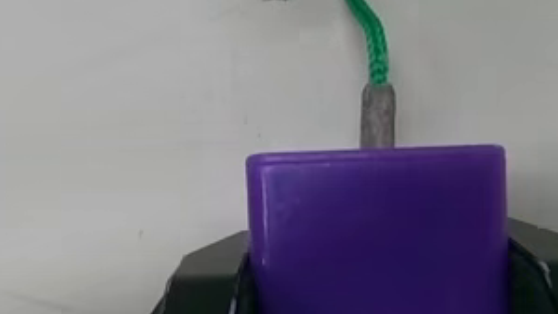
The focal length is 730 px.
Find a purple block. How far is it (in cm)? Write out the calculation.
Position in the image: (382, 279)
Endpoints: (257, 283), (506, 275)
Apparent size = sqrt((506 - 257)**2 + (283 - 275)**2) = 249 px
Actual size ~ 2.7 cm
Distance from the camera = focal length * actual size / apparent size = 730 * 2.7 / 249 = 7.9 cm
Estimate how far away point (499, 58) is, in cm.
11.2
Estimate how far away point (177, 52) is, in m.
0.11
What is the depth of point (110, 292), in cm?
10.7
